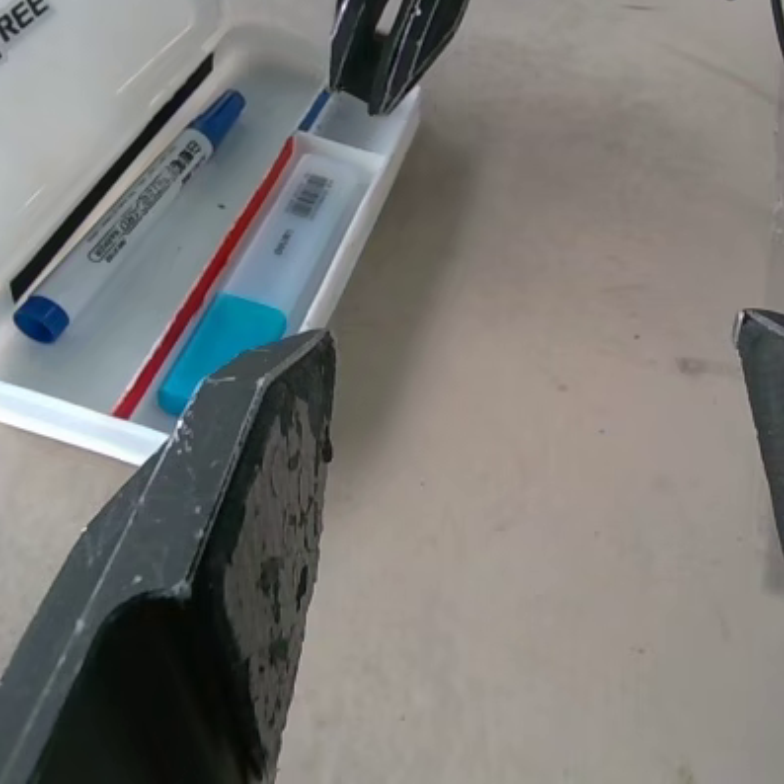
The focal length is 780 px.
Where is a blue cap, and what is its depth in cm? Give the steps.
Location: (40, 318)
Endpoints: (24, 303), (58, 336)
Size in pixels = sqrt((58 - 24)^2 + (336 - 303)^2) = 47 px
Real size ≈ 1.3 cm
Distance from the camera = focal length * real size / size in pixels = 780 * 1.3 / 47 = 21.6 cm
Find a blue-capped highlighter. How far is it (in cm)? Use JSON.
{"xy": [267, 291], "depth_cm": 23.9}
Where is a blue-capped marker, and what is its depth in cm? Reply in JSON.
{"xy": [83, 271], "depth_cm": 22.4}
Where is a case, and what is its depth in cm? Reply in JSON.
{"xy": [36, 28], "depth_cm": 23.6}
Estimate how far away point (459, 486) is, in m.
0.22
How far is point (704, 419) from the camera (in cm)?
25.1
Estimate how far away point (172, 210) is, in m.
0.25
